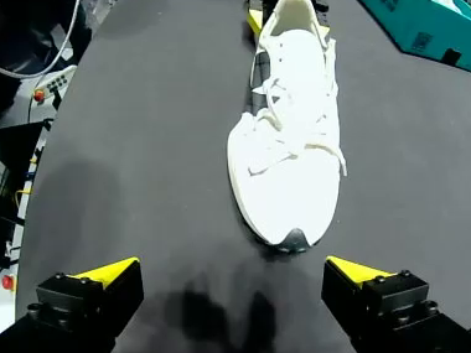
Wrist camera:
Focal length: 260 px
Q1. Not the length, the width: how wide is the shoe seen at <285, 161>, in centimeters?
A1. 10.3 cm

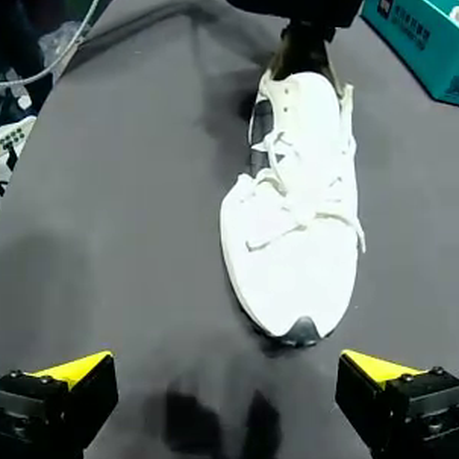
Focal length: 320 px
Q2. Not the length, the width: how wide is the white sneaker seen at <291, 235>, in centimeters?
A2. 10.9 cm

